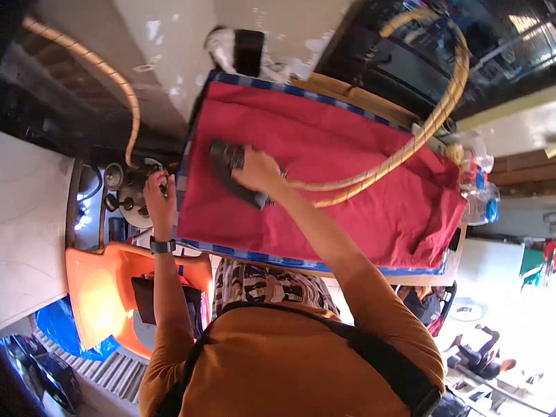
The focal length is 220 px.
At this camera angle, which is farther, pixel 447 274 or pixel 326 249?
pixel 447 274

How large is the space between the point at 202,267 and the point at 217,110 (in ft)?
2.008

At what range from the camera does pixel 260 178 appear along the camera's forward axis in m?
0.407

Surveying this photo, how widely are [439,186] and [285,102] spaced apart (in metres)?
0.584

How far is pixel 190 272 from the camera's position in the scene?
31.76 inches

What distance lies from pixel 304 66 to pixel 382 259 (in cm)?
65.0

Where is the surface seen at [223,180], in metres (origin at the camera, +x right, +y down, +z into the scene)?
(-0.136, -0.069, 0.522)

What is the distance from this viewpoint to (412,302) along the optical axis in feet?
2.510

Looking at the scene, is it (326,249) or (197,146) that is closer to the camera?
(326,249)

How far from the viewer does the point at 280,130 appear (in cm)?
56.1

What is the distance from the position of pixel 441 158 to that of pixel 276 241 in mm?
642

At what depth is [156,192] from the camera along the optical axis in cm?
38.9

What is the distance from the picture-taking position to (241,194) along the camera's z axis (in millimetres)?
530

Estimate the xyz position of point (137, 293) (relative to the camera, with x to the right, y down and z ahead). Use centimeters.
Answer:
(-57.6, 34.2, 68.3)

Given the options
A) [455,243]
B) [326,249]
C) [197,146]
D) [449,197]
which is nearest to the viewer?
[326,249]

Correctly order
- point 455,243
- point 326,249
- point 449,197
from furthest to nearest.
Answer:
point 455,243, point 449,197, point 326,249

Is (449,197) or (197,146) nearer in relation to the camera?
(197,146)

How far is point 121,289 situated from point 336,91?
1.161m

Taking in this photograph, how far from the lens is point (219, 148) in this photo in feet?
1.367

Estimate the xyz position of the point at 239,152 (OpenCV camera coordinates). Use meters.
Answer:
(-0.082, -0.116, 0.433)

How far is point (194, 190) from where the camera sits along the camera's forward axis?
20.53 inches

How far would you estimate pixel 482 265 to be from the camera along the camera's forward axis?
1.272 m

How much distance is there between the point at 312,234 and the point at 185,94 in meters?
0.429
